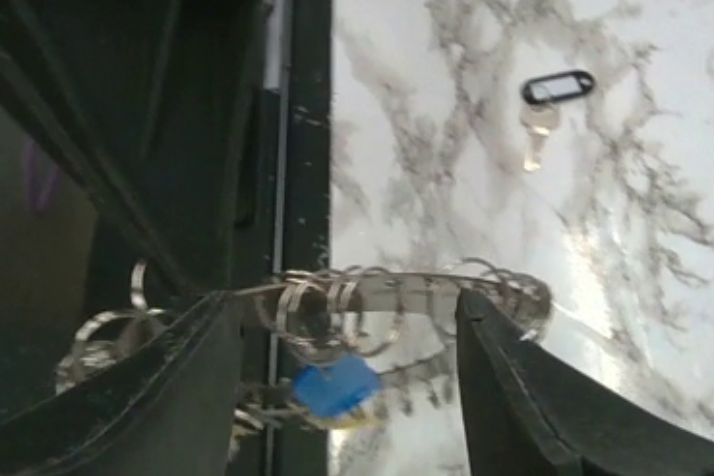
If a vertical line is drawn on the image halfway between the blue tag seen at <329, 391> and the silver key seen at <540, 120>, is the silver key seen at <540, 120> to its left or right? -> Right
If the gripper is at the image centre, which way, right or left, must it move in the image to reach the silver key seen at <540, 120>? -> Right
Suppose a cable pulls the silver key seen at <540, 120> and the blue tag seen at <329, 391> toward the lens at the same speed. Does the silver key seen at <540, 120> arrive first? -> No
